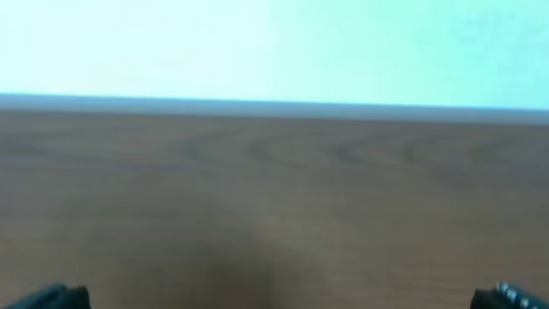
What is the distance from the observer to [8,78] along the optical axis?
55.0 cm

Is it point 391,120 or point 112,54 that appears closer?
point 112,54

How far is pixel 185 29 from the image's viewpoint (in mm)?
523

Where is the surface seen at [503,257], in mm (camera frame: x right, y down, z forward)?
(252, 114, 446)

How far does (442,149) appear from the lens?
569 mm

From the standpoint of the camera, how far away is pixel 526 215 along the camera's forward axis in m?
0.495

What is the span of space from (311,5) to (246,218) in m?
0.271

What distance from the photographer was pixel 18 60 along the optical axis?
53.4 centimetres

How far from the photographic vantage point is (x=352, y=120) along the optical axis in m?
0.597

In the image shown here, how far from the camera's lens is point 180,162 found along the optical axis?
503 millimetres

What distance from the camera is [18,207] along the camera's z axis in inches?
17.10

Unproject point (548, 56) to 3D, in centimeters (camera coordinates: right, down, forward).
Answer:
(39.7, -14.2, 59.0)

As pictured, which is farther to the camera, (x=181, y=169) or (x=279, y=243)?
(x=181, y=169)

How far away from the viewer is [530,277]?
430 millimetres

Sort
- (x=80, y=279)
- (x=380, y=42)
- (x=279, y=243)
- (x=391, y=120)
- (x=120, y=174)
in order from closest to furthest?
(x=80, y=279)
(x=279, y=243)
(x=120, y=174)
(x=380, y=42)
(x=391, y=120)

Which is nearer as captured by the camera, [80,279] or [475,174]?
[80,279]

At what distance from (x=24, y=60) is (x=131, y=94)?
0.443ft

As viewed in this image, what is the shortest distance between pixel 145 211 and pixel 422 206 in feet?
1.041

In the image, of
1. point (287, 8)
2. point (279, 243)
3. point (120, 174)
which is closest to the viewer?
point (279, 243)

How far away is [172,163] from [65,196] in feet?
0.397

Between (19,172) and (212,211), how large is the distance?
0.224 metres

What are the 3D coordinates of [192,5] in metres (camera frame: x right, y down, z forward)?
(-0.098, -0.179, 0.502)

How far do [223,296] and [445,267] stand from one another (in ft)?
0.764
